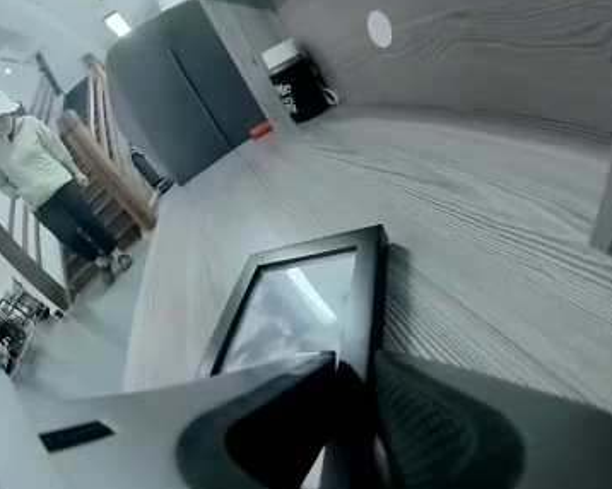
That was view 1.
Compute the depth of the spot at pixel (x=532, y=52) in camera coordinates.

about 129 mm

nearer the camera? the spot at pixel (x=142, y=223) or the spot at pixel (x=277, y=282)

the spot at pixel (x=277, y=282)

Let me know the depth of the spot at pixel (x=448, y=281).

about 123 mm

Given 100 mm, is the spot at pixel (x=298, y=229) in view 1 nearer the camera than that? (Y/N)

N

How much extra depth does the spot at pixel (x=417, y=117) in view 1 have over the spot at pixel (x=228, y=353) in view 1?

about 118 mm

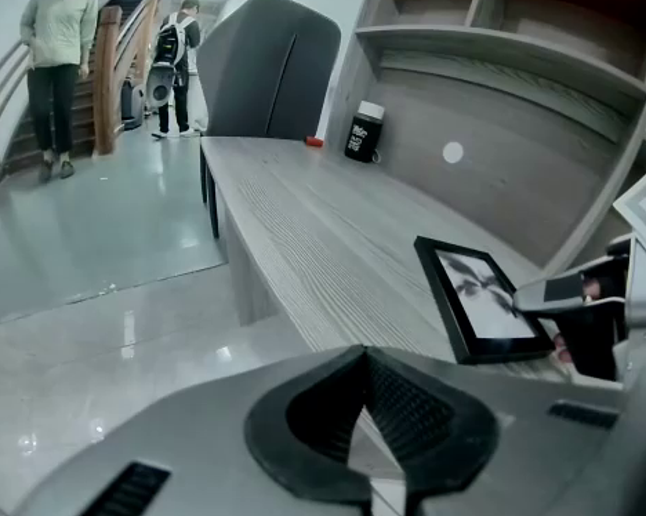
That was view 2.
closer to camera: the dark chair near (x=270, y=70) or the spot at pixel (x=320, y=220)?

the spot at pixel (x=320, y=220)

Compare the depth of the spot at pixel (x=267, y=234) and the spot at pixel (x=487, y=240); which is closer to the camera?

the spot at pixel (x=267, y=234)

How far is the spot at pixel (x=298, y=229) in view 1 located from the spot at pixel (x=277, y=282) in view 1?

about 66 mm

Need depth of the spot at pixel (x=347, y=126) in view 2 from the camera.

about 527 mm

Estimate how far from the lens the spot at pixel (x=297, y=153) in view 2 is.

about 463 mm

